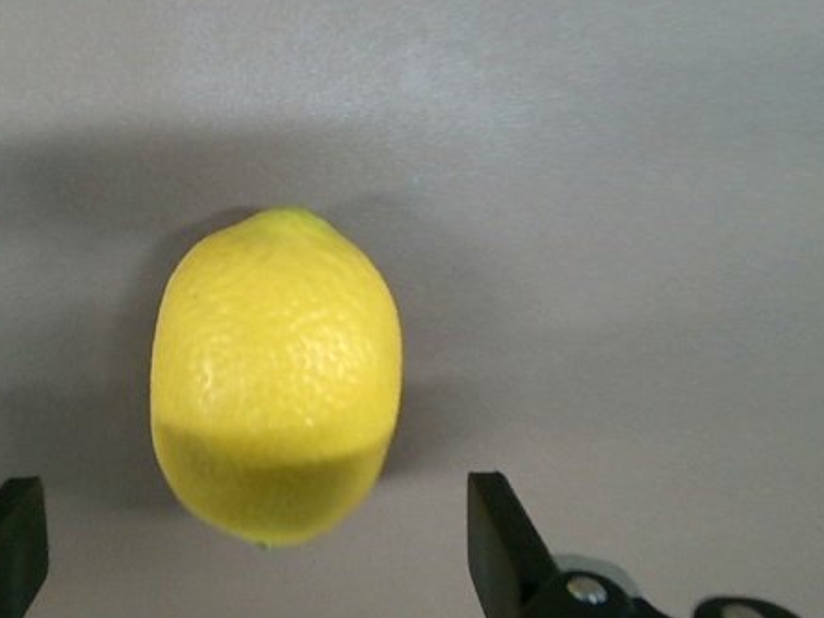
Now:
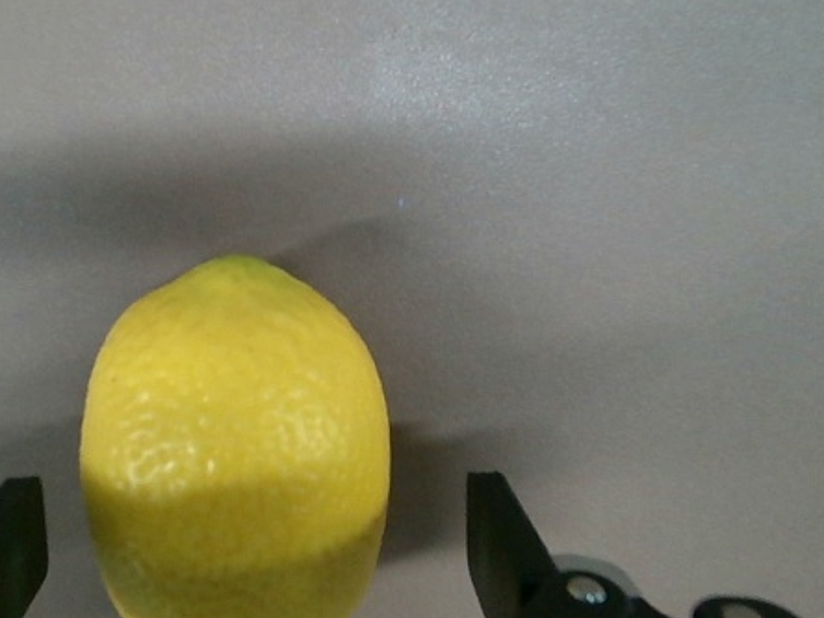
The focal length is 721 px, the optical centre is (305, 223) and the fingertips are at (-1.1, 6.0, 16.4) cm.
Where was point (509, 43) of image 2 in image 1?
[516, 57]
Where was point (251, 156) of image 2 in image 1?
[294, 129]
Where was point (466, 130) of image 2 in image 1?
[475, 125]
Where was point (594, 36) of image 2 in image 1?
[585, 58]
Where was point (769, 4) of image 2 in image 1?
[722, 49]
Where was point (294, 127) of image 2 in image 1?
[332, 108]
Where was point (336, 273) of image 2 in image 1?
[357, 233]
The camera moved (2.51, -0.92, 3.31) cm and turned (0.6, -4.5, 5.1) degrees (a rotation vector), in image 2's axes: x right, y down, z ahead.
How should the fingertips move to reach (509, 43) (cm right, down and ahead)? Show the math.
Same point in image 1: (516, 57)
Lens distortion: small
Without the rotation = (516, 57) rotated by (-0.6, 4.5, -5.1) degrees = (563, 40)
Parallax in x = 563 − 509 = 54 px
Pixels from centre = 563 − 305 = 258 px
Depth = (focal length × move right − pixels from centre × move ahead) / parallax = (721 × 2.51 − 258 × 3.31) / 54 = (1809.71 − 853.98) / 54 = 955.73 / 54 = 17.7 cm
Right of the camera = (x − centre x) × depth / focal length = (509 − 305) × 17.7 / 721 = 5.0 cm
Down from the camera = (y − centre y) × depth / focal length = (43 − 223) × 17.7 / 721 = -4.4 cm
From the fingertips = (right, down, depth) − fingertips = (5.0, -4.4, 17.7) − (-1.1, 6.0, 16.4) = (6.1, -10.4, 1.3) cm
If I closed now, would that point be between the fingertips? no
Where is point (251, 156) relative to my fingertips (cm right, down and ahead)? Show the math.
Same point in image 1: (294, 129)
Lens distortion: small
Without the rotation = (294, 129) rotated by (-0.6, 4.5, -5.1) degrees = (343, 135)
Parallax in x = 343 − 251 = 92 px
Pixels from centre = 343 − 305 = 38 px
Depth = (focal length × move right − pixels from centre × move ahead) / parallax = (721 × 2.51 − 38 × 3.31) / 92 = (1809.71 − 125.78) / 92 = 1683.93 / 92 = 18.3 cm
Right of the camera = (x − centre x) × depth / focal length = (251 − 305) × 18.3 / 721 = -1.4 cm
Down from the camera = (y − centre y) × depth / focal length = (156 − 223) × 18.3 / 721 = -1.7 cm
From the fingertips = (right, down, depth) − fingertips = (-1.4, -1.7, 18.3) − (-1.1, 6.0, 16.4) = (-0.3, -7.7, 1.9) cm
If I closed now, would that point be between the fingertips? no
